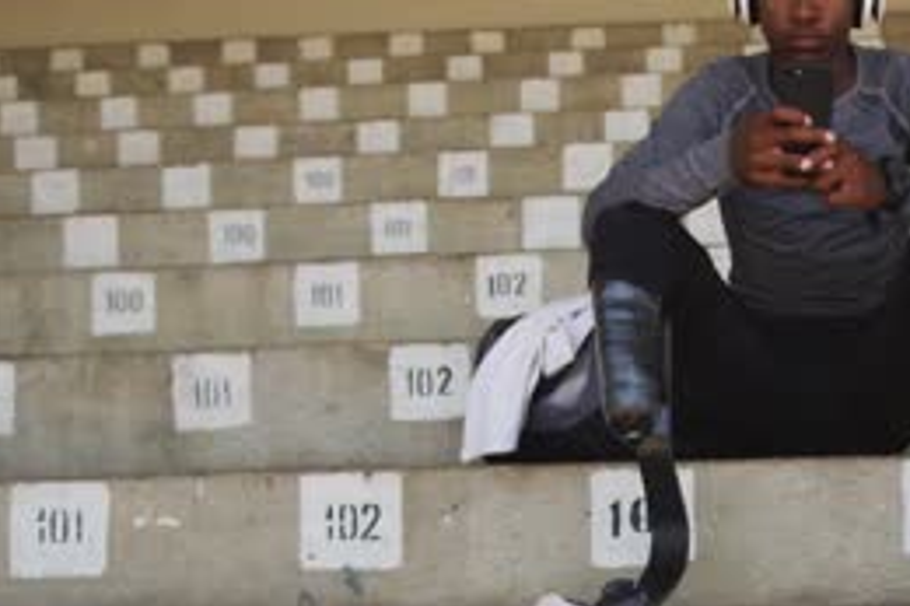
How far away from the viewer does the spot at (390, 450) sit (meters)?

Its depth is about 3.990m.

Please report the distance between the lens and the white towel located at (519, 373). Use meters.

It's 3.610m away.

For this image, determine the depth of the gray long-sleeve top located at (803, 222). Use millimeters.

Depth: 3416mm.

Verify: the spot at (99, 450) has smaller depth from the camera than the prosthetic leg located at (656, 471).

Nope.

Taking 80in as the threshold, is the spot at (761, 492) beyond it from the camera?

Yep.

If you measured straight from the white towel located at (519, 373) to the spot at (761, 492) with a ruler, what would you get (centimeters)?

That's roughly 43.8cm.

